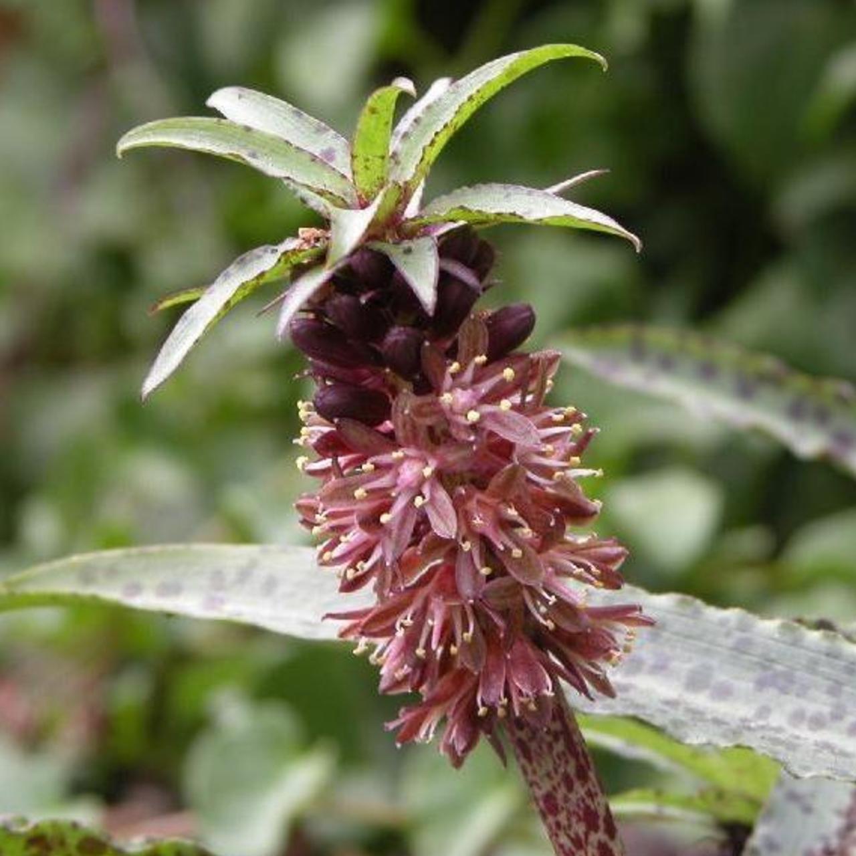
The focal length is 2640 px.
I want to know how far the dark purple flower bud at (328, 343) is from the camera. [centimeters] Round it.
28 cm

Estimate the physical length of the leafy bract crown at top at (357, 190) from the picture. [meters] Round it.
0.05 m

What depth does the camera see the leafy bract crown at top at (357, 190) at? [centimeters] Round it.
27 cm

